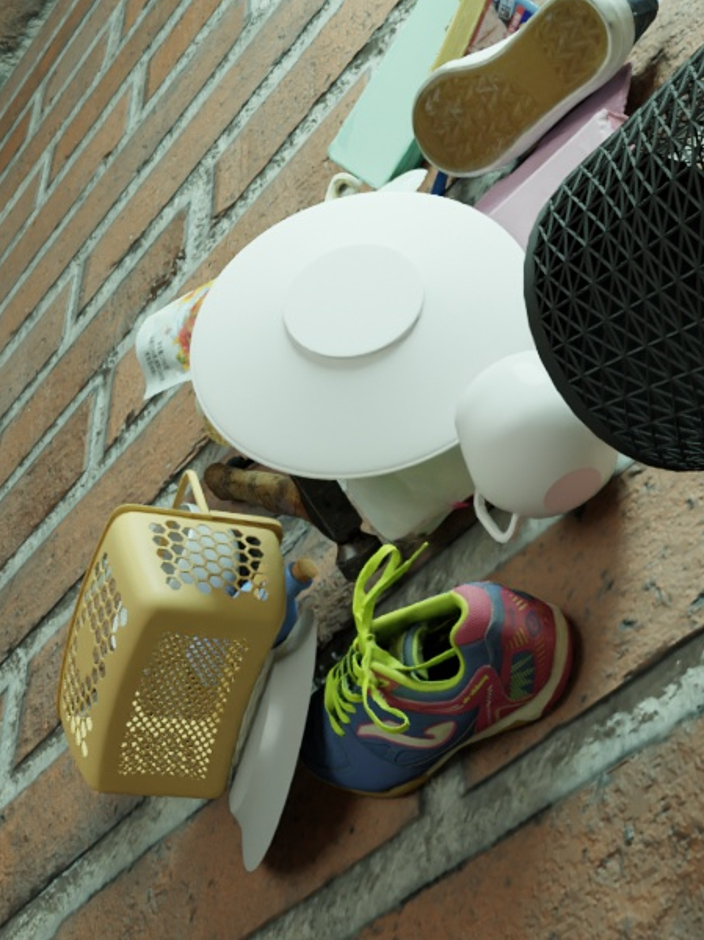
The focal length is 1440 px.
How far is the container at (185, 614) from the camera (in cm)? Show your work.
Opposite edges: (199, 479), (94, 790)
Actual size across the line of sight ~ 22.8 cm
Size in the image = sqrt((199 - 94)**2 + (790 - 479)**2) = 328 px
Distance from the camera = focal length * actual size / size in the image = 1440 * 22.8 / 328 = 100.1 cm
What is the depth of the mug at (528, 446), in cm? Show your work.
Opposite edges: (474, 377), (580, 506)
Actual size across the line of sight ~ 9.6 cm
Size in the image = sqrt((580 - 474)**2 + (506 - 377)**2) = 167 px
Distance from the camera = focal length * actual size / size in the image = 1440 * 9.6 / 167 = 82.8 cm
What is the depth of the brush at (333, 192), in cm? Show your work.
Opposite edges: (342, 170), (214, 441)
Actual size across the line of sight ~ 26.1 cm
Size in the image = sqrt((342 - 214)**2 + (441 - 170)**2) = 300 px
Distance from the camera = focal length * actual size / size in the image = 1440 * 26.1 / 300 = 125.3 cm
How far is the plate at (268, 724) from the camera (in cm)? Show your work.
Opposite edges: (313, 612), (242, 854)
Actual size across the line of sight ~ 16.7 cm
Size in the image = sqrt((313 - 242)**2 + (854 - 612)**2) = 252 px
Distance from the camera = focal length * actual size / size in the image = 1440 * 16.7 / 252 = 95.4 cm
